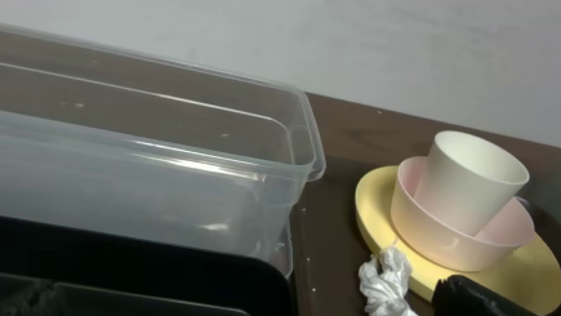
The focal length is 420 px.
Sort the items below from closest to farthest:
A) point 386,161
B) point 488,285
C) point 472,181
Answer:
point 472,181
point 488,285
point 386,161

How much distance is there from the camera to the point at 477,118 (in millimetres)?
662

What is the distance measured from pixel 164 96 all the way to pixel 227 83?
0.057 metres

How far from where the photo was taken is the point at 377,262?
0.334m

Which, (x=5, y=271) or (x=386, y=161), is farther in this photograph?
(x=386, y=161)

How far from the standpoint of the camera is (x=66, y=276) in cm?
25.8

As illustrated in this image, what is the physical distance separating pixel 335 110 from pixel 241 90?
26.5cm

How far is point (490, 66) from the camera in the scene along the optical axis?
2.024 ft

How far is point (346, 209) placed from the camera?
404mm

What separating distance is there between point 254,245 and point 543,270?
10.27 inches

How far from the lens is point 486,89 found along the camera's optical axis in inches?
25.06

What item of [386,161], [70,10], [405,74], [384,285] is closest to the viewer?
[384,285]

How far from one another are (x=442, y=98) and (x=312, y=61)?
0.206m

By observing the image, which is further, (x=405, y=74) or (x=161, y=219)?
(x=405, y=74)

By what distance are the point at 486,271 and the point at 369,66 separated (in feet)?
1.079

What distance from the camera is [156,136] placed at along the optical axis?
14.82 inches

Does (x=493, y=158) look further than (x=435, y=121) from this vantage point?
No

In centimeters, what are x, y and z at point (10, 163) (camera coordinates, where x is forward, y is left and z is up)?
(24.1, 16.4, -0.3)

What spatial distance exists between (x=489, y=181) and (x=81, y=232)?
29.3 cm

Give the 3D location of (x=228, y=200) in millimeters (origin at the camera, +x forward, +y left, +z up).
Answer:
(269, 34, -27)

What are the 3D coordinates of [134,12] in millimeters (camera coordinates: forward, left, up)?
(552, 198, 198)

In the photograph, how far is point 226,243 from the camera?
0.293 m

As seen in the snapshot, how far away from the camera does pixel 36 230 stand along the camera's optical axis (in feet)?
0.803
